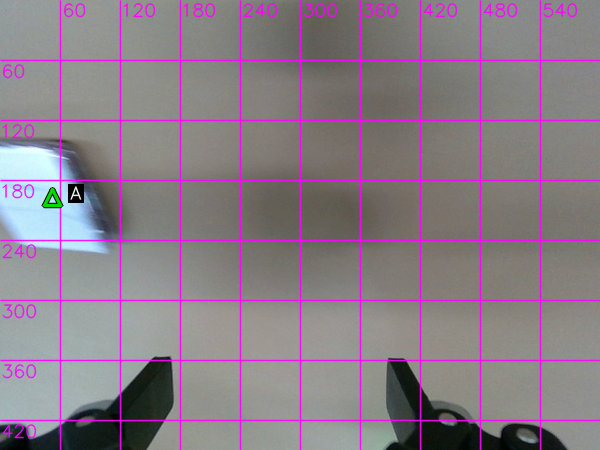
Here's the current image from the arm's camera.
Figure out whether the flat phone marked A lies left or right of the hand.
left
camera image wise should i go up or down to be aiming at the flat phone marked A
up
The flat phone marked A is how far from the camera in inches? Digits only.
9.9
